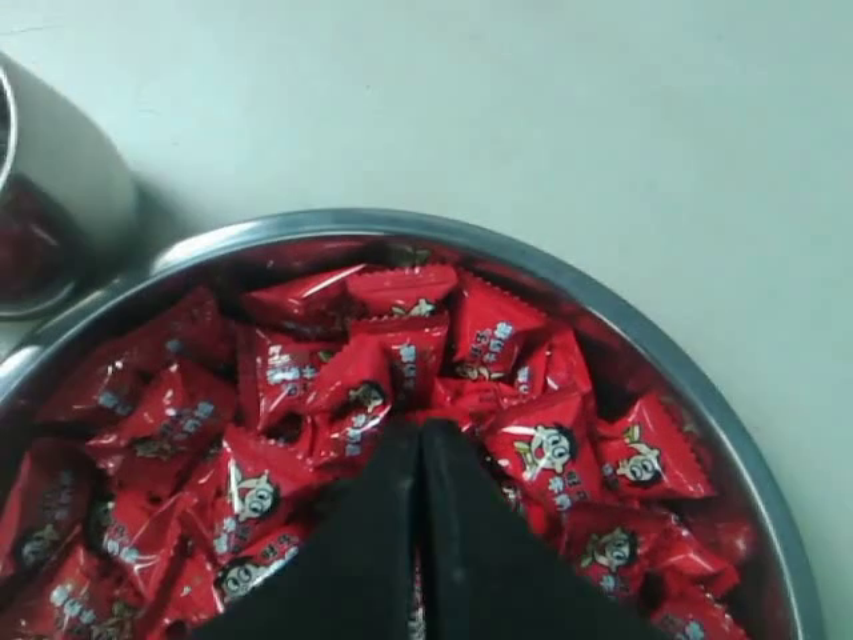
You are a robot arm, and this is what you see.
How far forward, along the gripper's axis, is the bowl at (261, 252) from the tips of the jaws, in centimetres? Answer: approx. 7.4 centimetres
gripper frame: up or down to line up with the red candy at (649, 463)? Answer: down
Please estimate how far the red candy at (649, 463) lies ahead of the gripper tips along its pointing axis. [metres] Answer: approx. 0.052 metres
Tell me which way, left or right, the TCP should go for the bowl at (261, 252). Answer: left
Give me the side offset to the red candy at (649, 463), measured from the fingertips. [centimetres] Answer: right 6.3 centimetres
